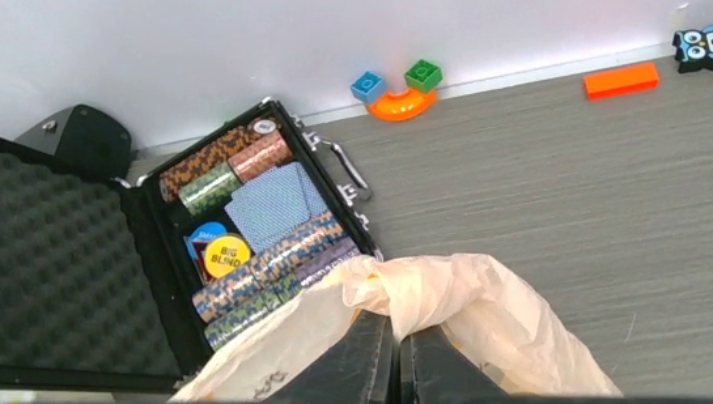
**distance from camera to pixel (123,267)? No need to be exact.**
24 in

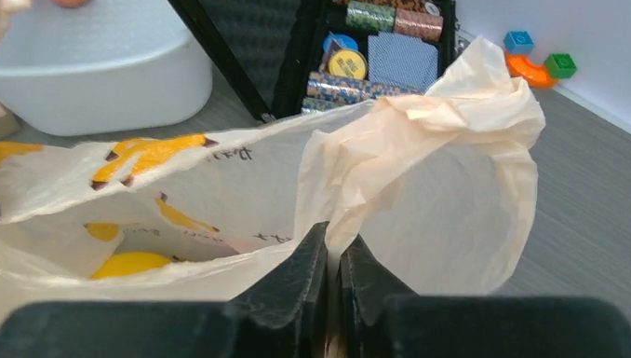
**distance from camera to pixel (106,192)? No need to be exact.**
8 in

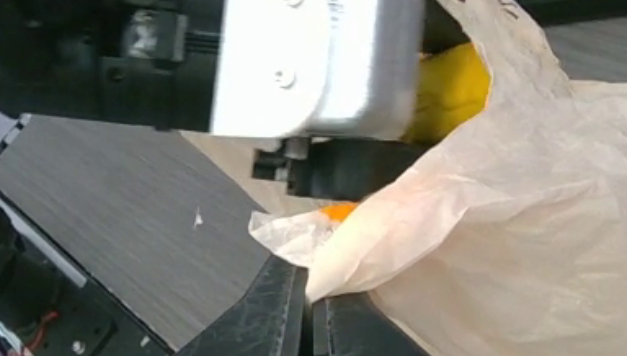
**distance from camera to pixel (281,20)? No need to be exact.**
7 in

